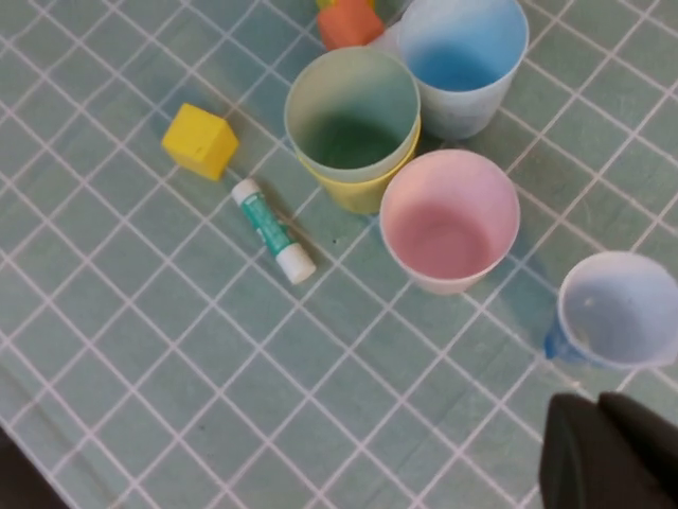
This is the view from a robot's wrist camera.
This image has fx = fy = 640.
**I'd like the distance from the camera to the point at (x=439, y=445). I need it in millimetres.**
401 millimetres

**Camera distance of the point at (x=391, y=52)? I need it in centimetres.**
43.4 centimetres

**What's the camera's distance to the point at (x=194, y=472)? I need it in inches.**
16.4 inches

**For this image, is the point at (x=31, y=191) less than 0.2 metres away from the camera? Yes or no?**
no

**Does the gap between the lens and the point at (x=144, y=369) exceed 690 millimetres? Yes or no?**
no

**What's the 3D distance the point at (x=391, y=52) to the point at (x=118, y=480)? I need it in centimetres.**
33.7 centimetres

